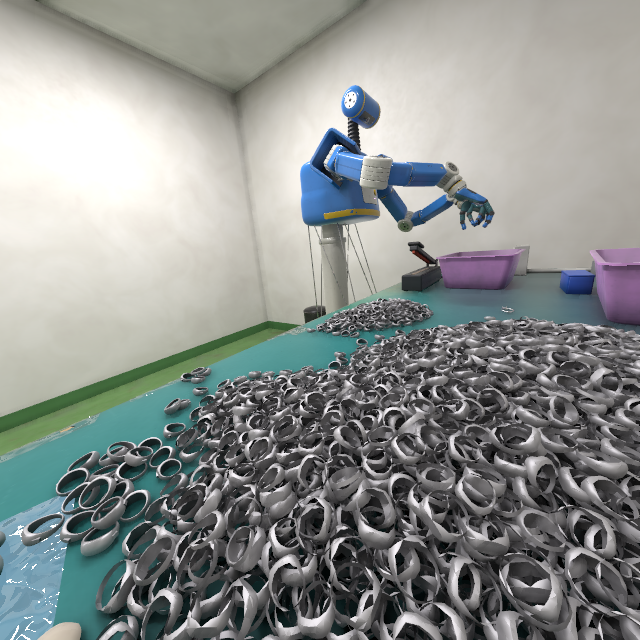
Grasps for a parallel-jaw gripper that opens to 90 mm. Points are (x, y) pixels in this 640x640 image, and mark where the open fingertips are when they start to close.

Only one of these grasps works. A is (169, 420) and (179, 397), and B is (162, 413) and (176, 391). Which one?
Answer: A

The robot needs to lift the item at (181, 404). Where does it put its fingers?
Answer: [[166, 420], [185, 397]]

